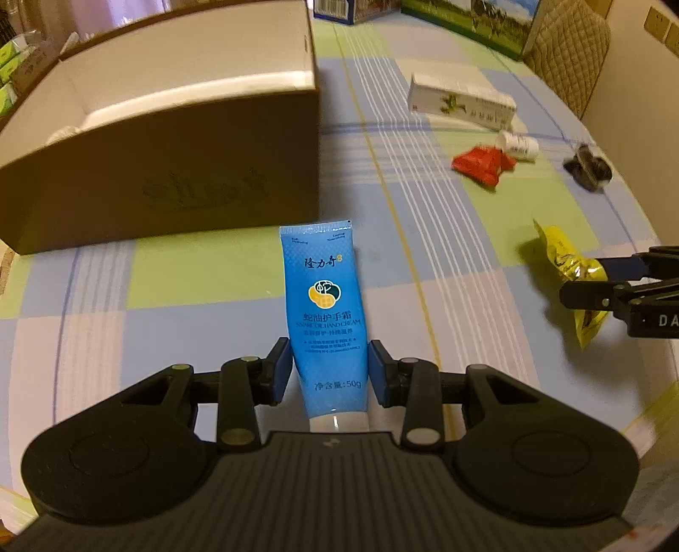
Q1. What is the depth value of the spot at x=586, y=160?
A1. 10.0 in

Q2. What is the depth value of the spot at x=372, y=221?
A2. 9.6 in

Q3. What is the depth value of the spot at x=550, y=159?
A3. 11.8 in

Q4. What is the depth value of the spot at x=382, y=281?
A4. 8.6 in

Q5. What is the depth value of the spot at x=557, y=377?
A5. 7.1 in

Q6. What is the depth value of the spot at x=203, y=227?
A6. 9.0 in

